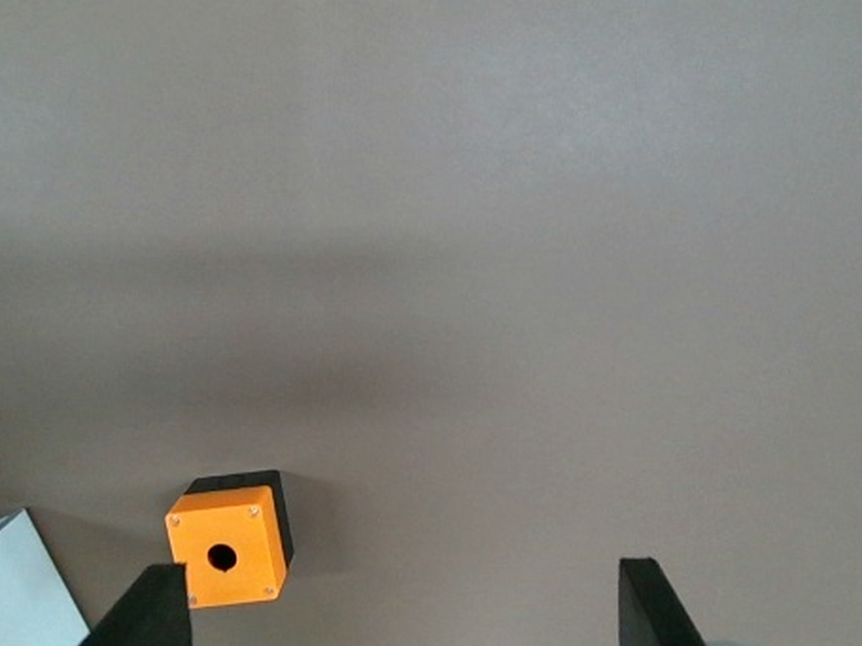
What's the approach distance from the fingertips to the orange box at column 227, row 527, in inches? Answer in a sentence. The orange box at column 227, row 527 lies ahead of the gripper tips, along the gripper axis, by 14.1in.
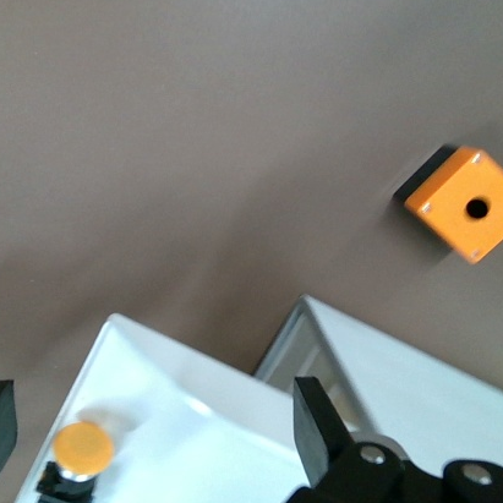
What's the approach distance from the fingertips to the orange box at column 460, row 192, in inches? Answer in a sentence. The orange box at column 460, row 192 lies ahead of the gripper tips, along the gripper axis, by 10.2in.
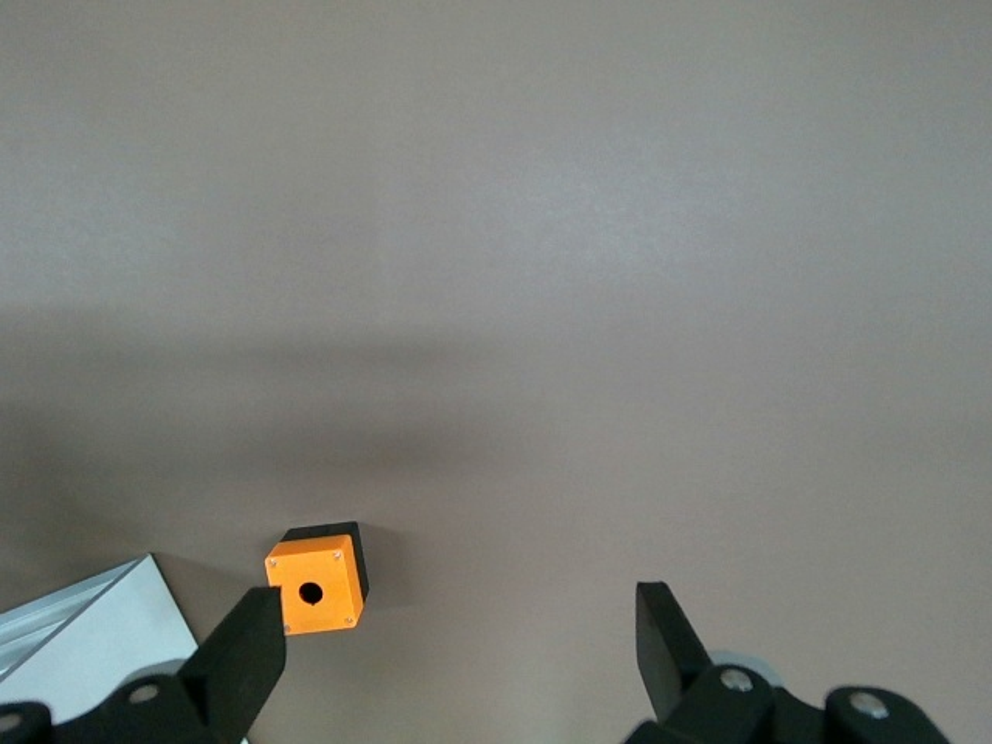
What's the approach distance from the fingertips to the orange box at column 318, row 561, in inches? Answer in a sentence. The orange box at column 318, row 561 lies ahead of the gripper tips, along the gripper axis, by 14.2in.
